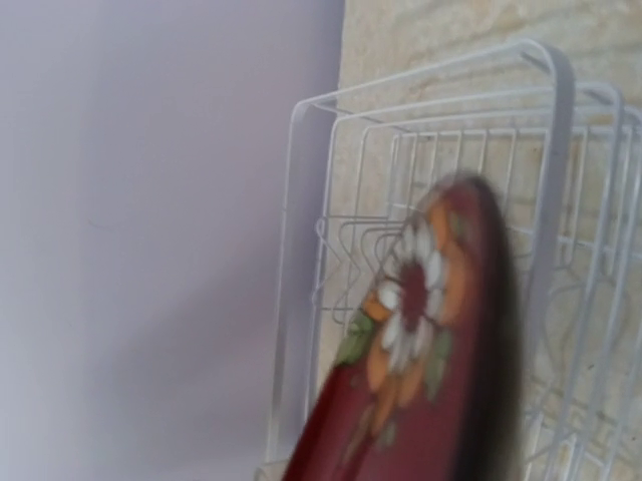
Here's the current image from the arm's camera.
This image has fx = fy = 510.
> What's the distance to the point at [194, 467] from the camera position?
around 694mm
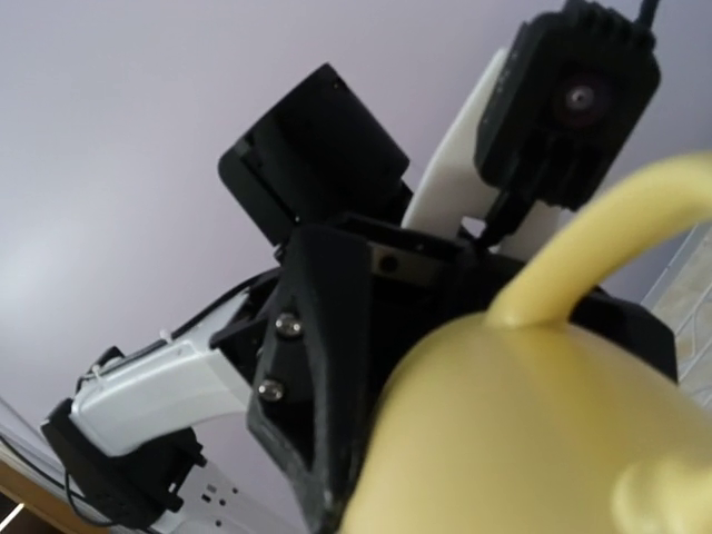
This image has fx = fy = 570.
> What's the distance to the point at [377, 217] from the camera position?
around 246mm
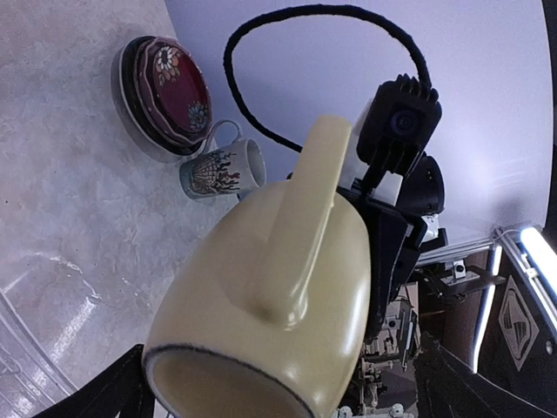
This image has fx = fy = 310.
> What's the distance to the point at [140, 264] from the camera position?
around 394mm
